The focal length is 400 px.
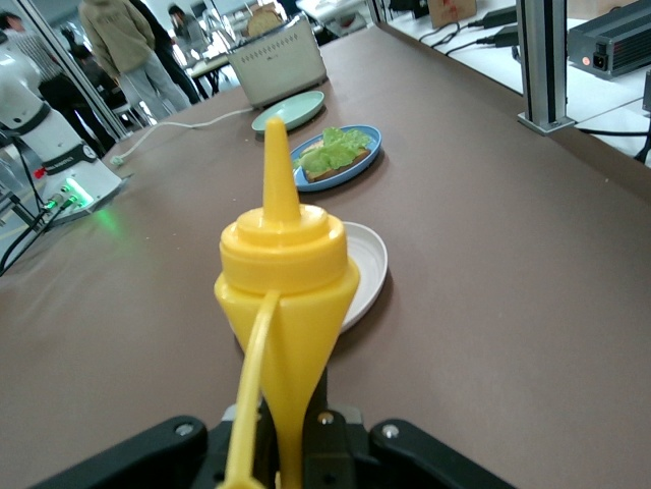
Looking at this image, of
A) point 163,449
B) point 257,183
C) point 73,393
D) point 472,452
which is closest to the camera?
point 163,449

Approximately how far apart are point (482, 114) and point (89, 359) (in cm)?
70.7

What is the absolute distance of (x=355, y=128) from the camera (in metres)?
0.745

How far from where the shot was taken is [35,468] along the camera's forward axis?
0.423 m

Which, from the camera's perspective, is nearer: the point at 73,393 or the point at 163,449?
the point at 163,449

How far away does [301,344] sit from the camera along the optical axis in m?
0.114

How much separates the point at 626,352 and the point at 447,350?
0.131 metres

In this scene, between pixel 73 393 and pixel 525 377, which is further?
pixel 73 393

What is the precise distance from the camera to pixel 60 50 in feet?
4.811

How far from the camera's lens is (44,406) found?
1.622 feet

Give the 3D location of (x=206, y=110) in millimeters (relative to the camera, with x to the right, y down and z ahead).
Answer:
(-455, -509, 1472)

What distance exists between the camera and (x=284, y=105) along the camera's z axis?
3.471 ft

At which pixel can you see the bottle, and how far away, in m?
[286,276], 0.107 m

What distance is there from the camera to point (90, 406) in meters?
0.463

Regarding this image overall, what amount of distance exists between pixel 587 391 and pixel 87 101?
1.863m

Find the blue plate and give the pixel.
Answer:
(364,163)

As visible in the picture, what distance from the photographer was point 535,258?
0.389m

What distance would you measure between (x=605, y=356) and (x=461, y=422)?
12.0 centimetres

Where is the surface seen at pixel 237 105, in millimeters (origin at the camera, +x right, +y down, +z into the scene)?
(-312, -484, 1350)
